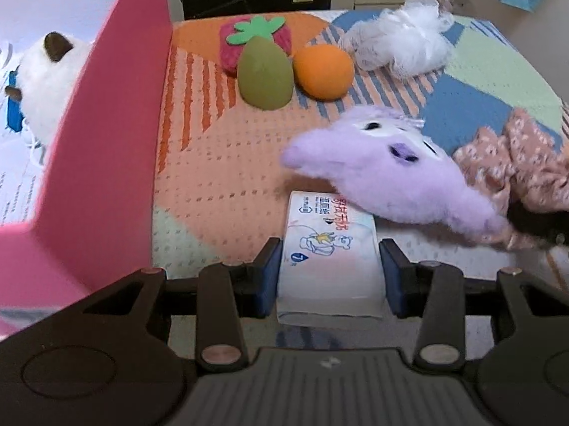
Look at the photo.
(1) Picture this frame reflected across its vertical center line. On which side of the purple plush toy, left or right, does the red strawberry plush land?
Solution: right
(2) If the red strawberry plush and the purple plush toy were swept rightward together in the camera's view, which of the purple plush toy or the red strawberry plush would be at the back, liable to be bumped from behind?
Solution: the red strawberry plush
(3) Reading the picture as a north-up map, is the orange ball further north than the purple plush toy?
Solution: yes
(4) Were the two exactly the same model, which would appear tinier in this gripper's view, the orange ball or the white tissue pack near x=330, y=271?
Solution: the orange ball
